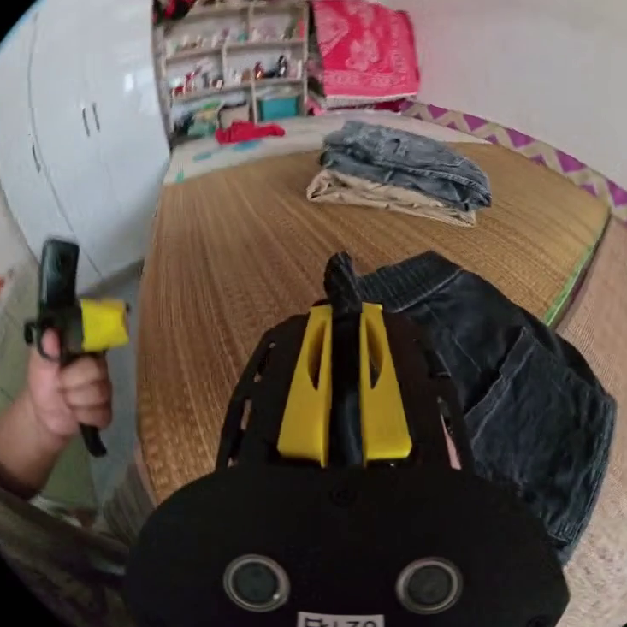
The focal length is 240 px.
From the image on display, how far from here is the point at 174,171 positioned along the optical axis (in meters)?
1.028

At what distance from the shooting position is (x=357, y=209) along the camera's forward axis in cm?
57.2

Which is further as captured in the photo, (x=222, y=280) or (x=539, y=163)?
(x=539, y=163)

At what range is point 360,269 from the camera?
426mm

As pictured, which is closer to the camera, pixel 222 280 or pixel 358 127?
pixel 222 280

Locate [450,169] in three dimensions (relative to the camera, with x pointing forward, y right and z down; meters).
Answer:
(0.492, 0.335, -0.368)

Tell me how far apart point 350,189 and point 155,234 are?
0.542 m

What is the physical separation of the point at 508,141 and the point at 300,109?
6.369 ft

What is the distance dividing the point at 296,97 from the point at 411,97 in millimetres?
1185

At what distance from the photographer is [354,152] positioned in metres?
0.540

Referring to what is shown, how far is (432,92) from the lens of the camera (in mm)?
1587

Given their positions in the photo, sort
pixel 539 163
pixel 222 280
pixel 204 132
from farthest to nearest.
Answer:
pixel 204 132
pixel 539 163
pixel 222 280

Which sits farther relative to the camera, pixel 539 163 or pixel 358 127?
pixel 539 163

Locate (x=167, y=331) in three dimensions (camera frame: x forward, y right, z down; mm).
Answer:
(372, -243, 30)

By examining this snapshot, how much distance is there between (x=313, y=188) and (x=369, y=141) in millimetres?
212

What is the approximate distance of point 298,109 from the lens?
1965mm

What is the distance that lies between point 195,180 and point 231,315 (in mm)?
790

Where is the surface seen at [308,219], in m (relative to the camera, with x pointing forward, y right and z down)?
(0.554, -0.016, -0.220)

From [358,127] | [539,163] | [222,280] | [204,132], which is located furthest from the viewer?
[204,132]

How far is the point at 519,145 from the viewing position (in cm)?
115.9

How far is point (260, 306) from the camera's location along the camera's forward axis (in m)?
0.395

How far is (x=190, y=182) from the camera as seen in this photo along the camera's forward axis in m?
0.848

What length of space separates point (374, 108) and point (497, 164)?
5.233 feet
